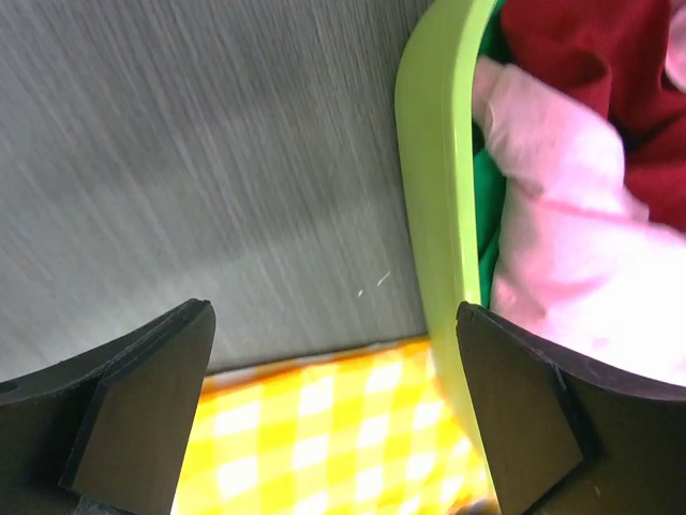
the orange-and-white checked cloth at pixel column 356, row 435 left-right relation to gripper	right
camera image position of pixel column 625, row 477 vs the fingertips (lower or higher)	lower
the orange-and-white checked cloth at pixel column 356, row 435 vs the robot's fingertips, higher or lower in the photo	lower
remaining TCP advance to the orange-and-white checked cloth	17 mm
